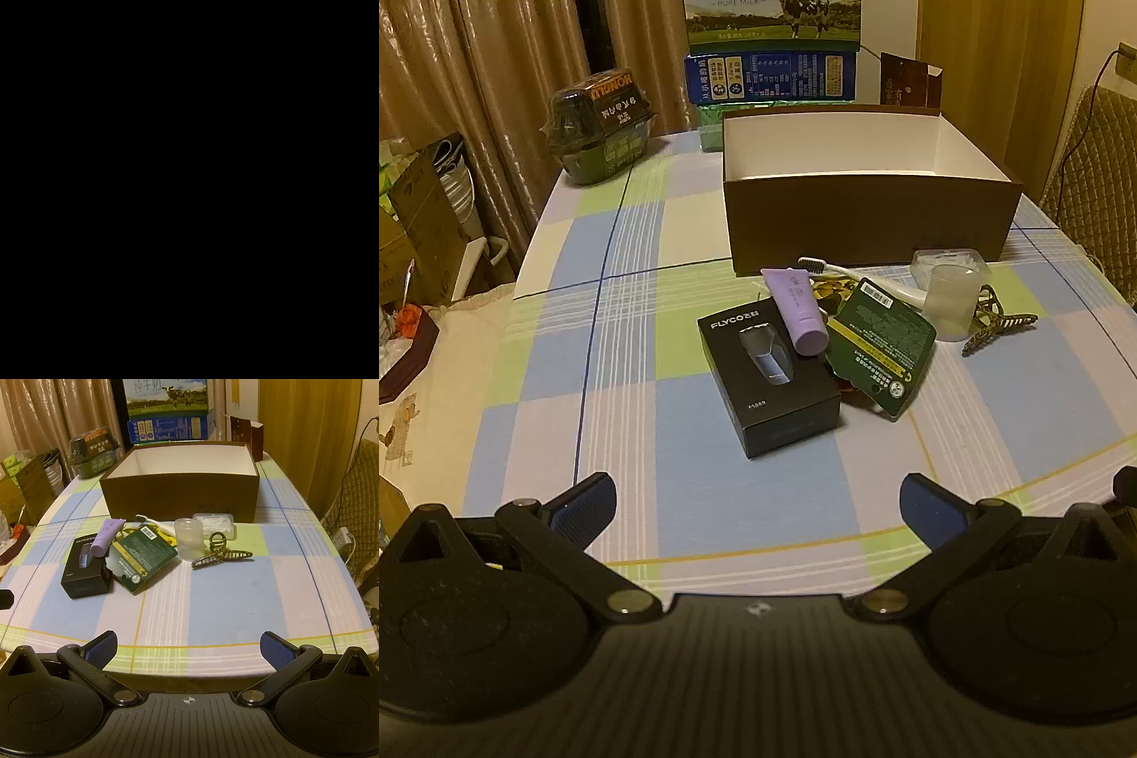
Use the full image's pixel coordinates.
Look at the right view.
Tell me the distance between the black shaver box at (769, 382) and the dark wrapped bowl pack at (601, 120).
about 56 cm
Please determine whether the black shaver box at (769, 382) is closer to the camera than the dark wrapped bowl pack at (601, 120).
yes
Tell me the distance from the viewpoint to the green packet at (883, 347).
about 37 cm
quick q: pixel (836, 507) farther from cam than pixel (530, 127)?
no
